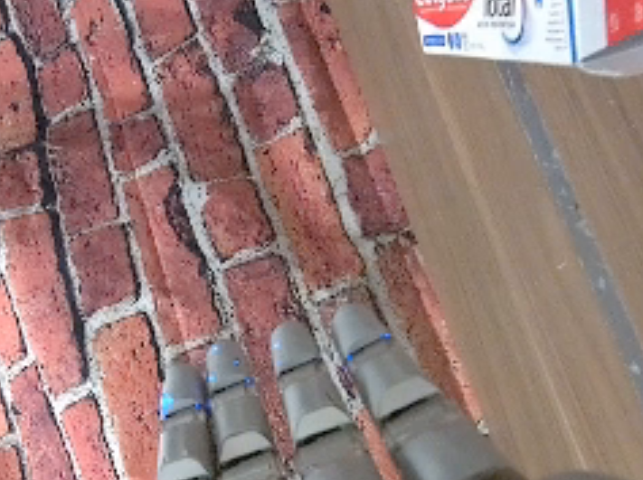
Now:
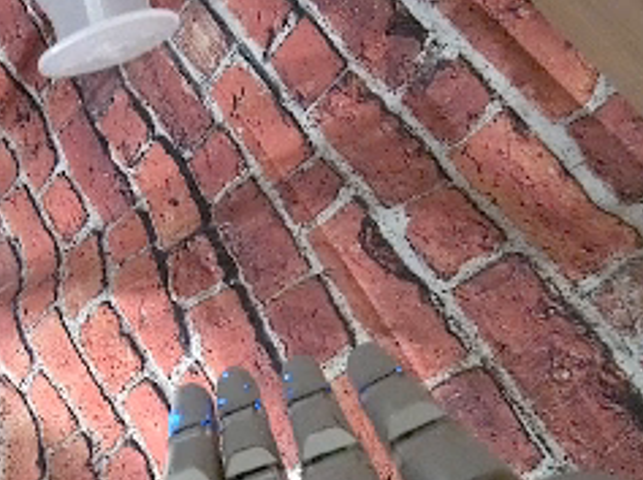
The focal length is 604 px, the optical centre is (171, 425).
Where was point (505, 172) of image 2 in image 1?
[291, 182]
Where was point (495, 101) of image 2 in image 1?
[298, 117]
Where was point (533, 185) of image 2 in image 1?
[306, 200]
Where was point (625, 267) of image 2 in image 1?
[348, 289]
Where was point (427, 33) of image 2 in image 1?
[263, 32]
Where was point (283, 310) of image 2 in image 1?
[86, 247]
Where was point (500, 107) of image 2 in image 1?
[301, 123]
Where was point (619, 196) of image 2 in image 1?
[362, 230]
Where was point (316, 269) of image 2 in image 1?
[123, 218]
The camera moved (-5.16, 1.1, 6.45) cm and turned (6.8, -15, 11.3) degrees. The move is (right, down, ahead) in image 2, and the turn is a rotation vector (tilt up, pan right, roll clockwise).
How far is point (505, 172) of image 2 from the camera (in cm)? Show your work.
Same point in image 1: (291, 182)
Lens distortion: small, but non-square pixels can throw off triangulation
Depth ≈ 52.0 cm
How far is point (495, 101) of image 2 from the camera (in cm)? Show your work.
Same point in image 1: (298, 117)
Lens distortion: small, but non-square pixels can throw off triangulation
Depth ≈ 54.0 cm
